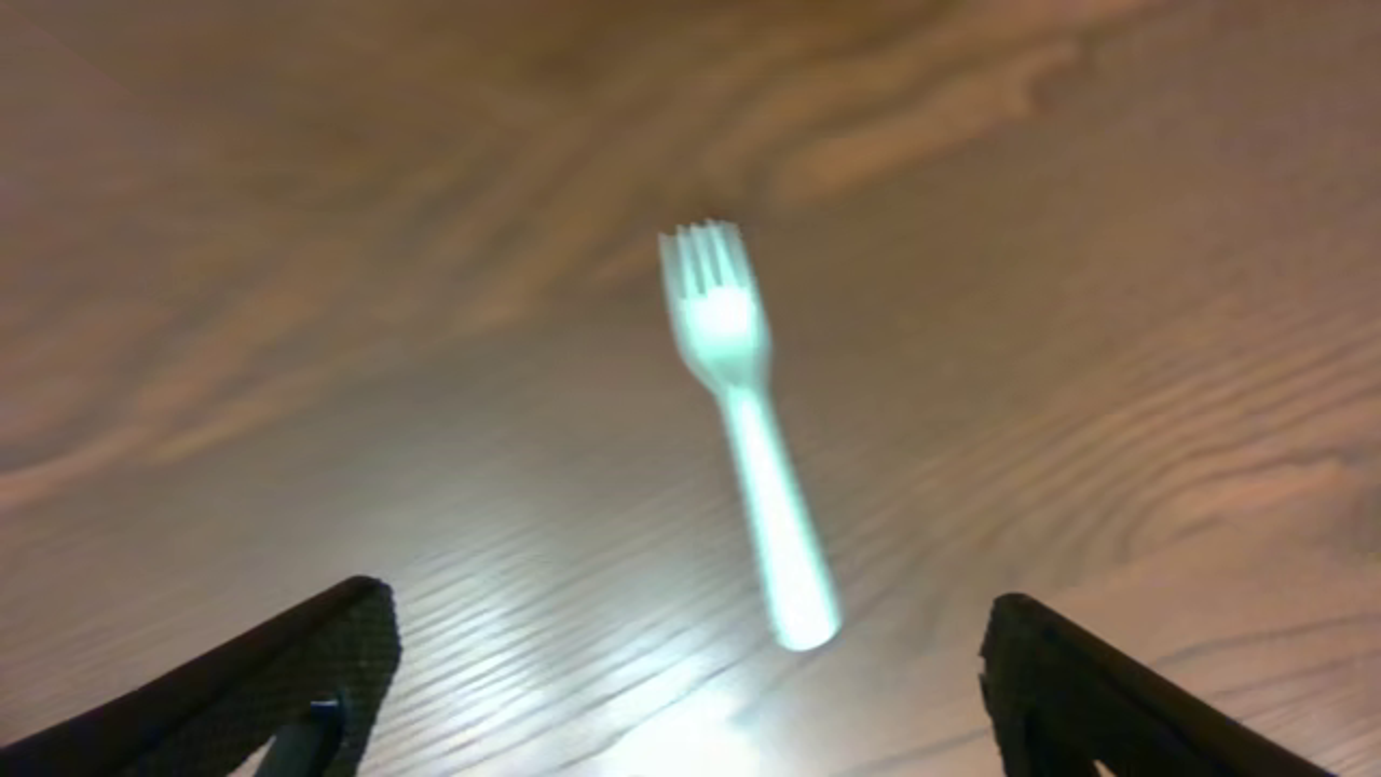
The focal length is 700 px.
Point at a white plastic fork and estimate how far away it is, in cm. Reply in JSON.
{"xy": [713, 290], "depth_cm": 24.0}
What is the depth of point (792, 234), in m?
0.240
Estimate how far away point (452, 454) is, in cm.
24.1
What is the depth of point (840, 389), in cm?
25.2
